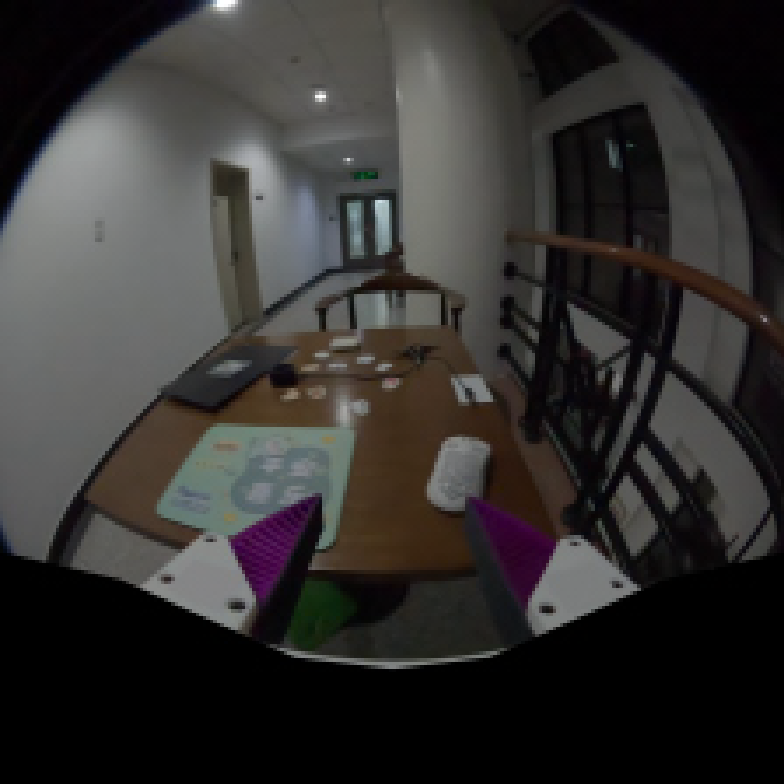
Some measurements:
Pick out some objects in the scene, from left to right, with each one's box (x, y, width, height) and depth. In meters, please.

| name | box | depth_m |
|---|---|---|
| green mouse pad | [158, 427, 196, 123] | 0.364 |
| black laptop | [161, 346, 133, 64] | 0.591 |
| small white sticker | [206, 360, 42, 18] | 0.652 |
| black power adapter | [270, 364, 28, 24] | 0.584 |
| green stool | [287, 581, 70, 70] | 0.668 |
| wooden chair | [315, 273, 151, 59] | 1.134 |
| white box | [329, 336, 31, 18] | 0.745 |
| white card | [452, 374, 42, 32] | 0.580 |

